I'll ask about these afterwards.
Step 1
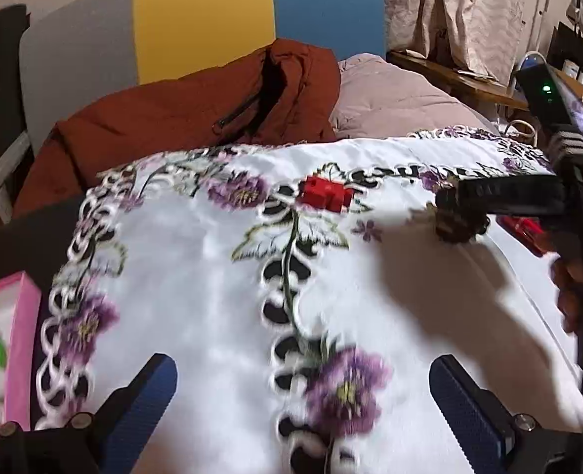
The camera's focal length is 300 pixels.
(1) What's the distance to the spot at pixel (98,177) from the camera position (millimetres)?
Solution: approx. 315 millimetres
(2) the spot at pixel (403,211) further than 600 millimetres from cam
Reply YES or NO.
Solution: NO
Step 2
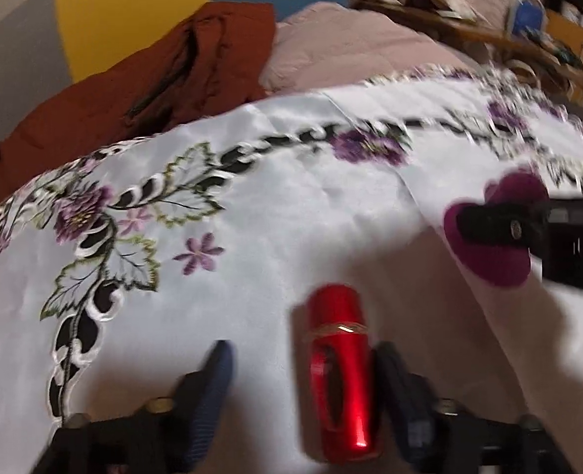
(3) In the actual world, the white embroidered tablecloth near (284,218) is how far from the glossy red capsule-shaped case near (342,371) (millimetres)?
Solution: approx. 103 millimetres
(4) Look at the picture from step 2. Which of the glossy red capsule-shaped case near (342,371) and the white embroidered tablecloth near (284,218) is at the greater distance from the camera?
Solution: the white embroidered tablecloth
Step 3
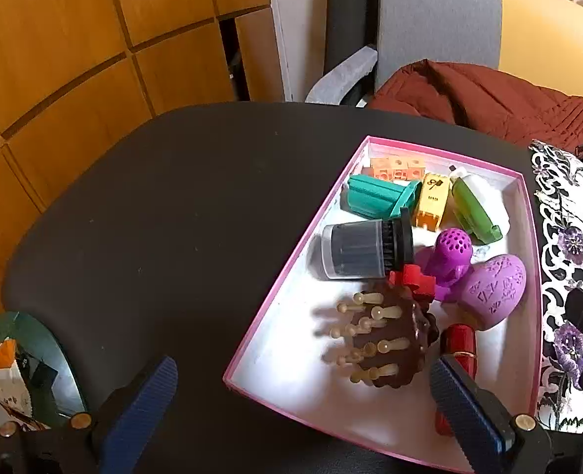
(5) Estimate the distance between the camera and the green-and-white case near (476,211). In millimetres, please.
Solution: approx. 216 millimetres
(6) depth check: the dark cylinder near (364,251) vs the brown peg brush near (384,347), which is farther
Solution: the dark cylinder
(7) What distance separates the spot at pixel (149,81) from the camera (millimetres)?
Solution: approx. 679 millimetres
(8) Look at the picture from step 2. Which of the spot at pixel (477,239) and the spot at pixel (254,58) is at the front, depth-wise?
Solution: the spot at pixel (477,239)
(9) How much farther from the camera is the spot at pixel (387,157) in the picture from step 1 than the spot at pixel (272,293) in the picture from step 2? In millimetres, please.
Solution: 224 millimetres
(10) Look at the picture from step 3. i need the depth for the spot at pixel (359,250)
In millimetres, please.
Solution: approx. 205 millimetres
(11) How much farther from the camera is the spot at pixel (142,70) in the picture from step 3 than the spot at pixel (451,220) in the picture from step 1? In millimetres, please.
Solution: 400 millimetres
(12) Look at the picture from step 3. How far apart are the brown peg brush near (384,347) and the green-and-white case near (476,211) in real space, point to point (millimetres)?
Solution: approx. 151 millimetres
